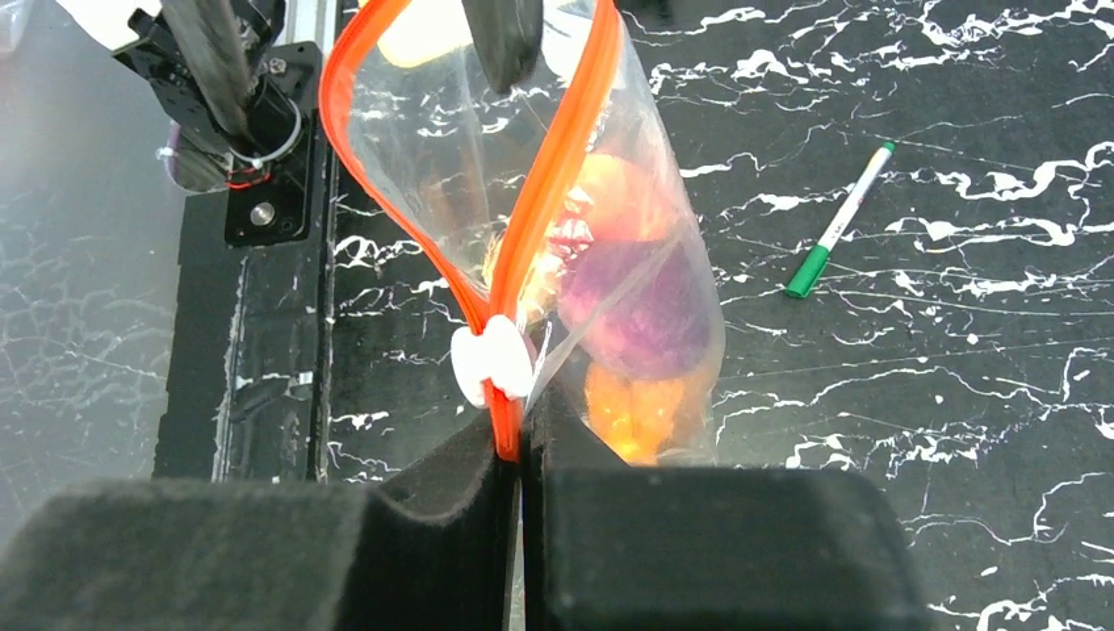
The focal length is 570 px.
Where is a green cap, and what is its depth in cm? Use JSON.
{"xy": [799, 288], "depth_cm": 38.8}
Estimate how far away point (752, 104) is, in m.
0.445
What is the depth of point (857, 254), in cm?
39.8
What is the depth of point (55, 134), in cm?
52.4
